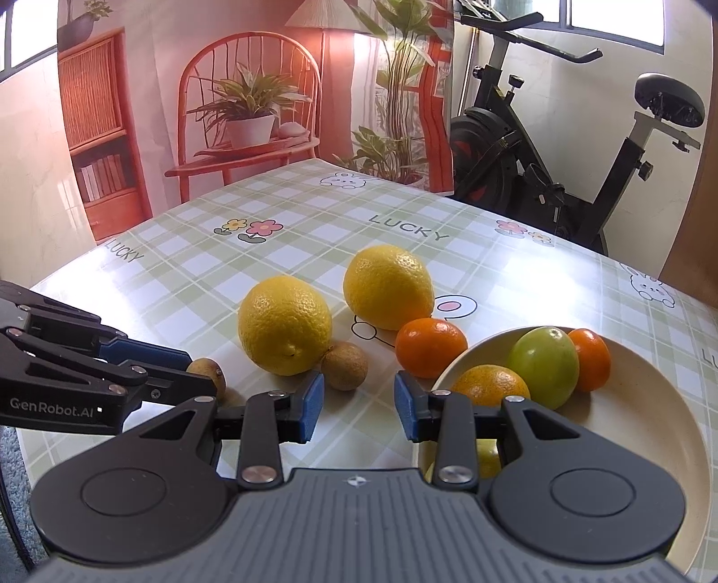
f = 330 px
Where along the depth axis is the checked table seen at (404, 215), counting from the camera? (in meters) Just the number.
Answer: 0.395
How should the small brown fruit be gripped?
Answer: Close the fingers gently around its sides so it doesn't roll away or get bruised.
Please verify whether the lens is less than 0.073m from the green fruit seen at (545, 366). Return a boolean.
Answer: False
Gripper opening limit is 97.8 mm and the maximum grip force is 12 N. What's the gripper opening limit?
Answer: The gripper opening limit is 97.8 mm.
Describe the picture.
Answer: A robot gripper faces a table with a checked cloth holding yellow, orange and brown fruit beside a round dish of more fruit, with an exercise bike and a red-toned printed backdrop behind.
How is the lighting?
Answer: Bright, with glare on the tablecloth
